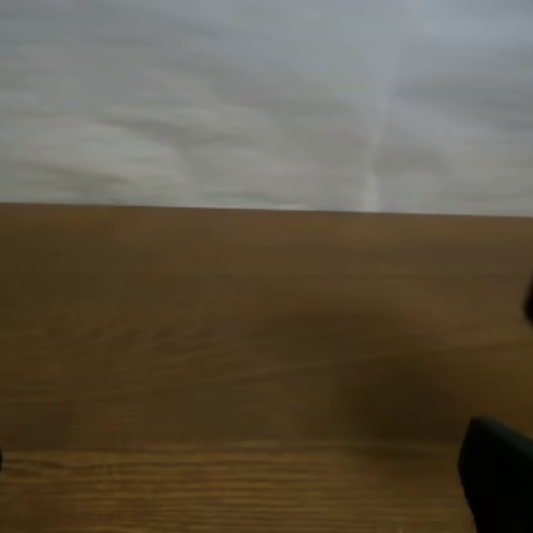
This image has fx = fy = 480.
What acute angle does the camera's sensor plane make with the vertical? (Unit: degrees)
Around 29 deg.

